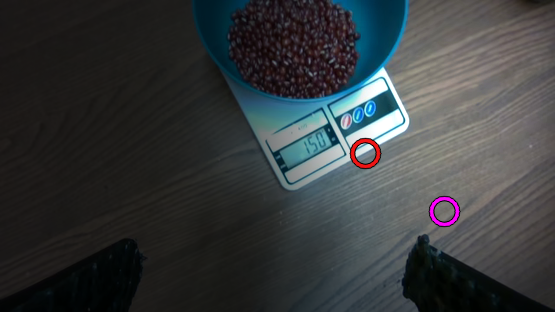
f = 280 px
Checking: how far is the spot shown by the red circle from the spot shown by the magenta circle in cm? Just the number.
10.6

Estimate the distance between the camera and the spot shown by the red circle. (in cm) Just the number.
30.8

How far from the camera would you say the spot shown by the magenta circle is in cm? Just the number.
30.3

